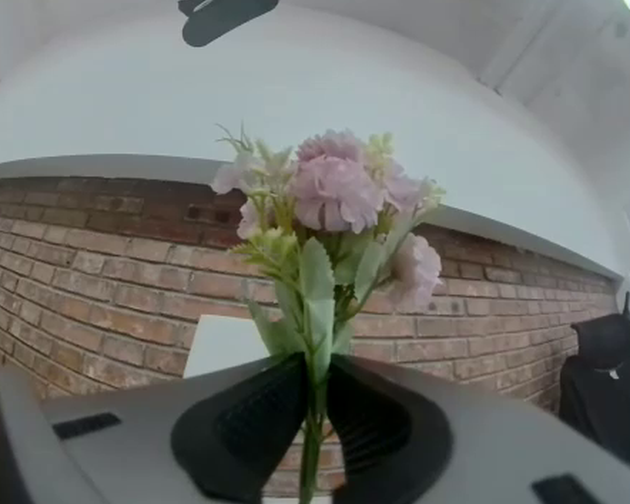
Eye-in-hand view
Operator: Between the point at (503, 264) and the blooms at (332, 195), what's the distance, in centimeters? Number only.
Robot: 86.8
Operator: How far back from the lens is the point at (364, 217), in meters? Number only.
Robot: 0.100
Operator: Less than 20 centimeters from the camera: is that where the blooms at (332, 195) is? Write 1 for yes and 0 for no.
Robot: 1
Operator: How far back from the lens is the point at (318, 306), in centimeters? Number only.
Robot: 9.9
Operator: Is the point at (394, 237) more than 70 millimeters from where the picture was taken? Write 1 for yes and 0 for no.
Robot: 1
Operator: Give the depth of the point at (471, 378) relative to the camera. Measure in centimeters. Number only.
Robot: 46.1
